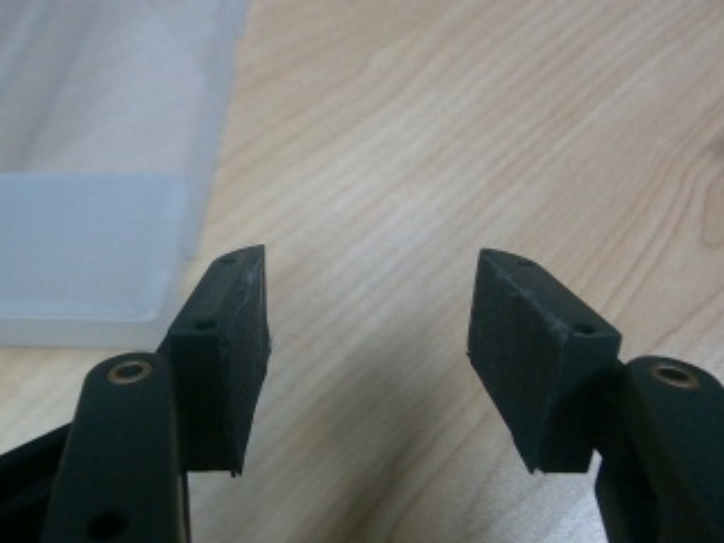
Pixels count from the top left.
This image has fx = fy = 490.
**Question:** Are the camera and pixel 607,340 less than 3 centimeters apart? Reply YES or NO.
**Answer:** NO

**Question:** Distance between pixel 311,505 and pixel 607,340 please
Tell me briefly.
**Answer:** Straight-line distance, pixel 311,505 to pixel 607,340: 78 millimeters.

